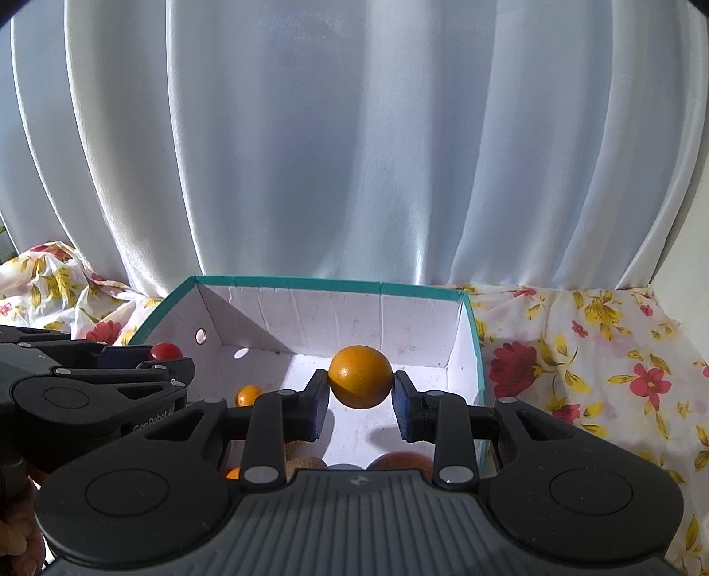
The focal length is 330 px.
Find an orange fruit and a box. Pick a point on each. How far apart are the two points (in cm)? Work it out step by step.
Orange fruit: pixel (360, 375), depth ≈ 12.5 cm
Box: pixel (266, 332), depth ≈ 36.2 cm
Difference across the image ≈ 10.4 cm
Depth difference = 36.2 - 12.5 = 23.7 cm
Distance = √(difference across the image² + depth difference²) = √(10.4² + 23.7²) = 25.9 cm
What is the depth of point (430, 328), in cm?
31.6
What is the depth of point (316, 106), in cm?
30.3
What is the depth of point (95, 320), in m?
0.402
